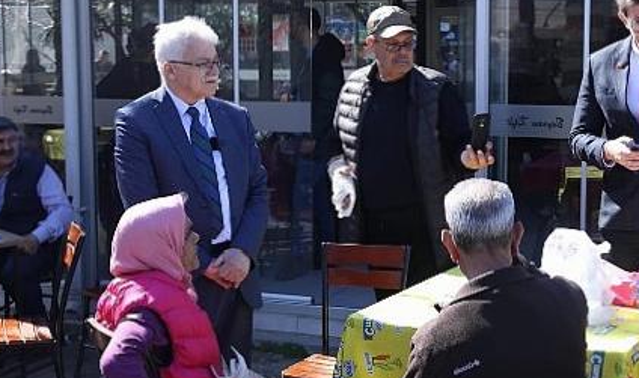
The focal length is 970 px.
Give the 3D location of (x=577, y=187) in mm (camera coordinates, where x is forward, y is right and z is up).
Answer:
(5457, 1467, 8)

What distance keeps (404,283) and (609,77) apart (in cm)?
116

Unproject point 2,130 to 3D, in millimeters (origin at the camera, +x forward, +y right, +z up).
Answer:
(5544, -1783, 332)

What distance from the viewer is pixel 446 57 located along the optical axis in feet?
25.3

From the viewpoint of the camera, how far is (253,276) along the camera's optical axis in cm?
373

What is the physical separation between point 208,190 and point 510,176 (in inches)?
101

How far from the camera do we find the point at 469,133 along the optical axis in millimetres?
4246

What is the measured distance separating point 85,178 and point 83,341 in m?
1.32

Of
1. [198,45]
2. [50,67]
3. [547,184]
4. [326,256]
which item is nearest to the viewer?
[198,45]

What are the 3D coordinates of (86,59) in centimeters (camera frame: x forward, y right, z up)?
(629, -149, 83)

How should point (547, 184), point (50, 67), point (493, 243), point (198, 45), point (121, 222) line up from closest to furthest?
point (493, 243) → point (121, 222) → point (198, 45) → point (547, 184) → point (50, 67)

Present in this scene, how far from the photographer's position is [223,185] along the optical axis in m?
3.55

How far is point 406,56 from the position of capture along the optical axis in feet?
13.6

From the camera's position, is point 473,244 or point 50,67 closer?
point 473,244

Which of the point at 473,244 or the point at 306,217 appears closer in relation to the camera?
the point at 473,244

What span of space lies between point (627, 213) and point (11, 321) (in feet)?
9.89

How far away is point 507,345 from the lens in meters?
2.23

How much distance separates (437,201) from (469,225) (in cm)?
179

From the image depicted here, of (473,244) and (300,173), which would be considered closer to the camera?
(473,244)

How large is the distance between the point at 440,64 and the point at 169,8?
280 centimetres

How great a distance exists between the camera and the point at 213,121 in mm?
3574

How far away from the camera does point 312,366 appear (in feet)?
13.0

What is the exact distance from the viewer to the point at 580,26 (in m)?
5.66
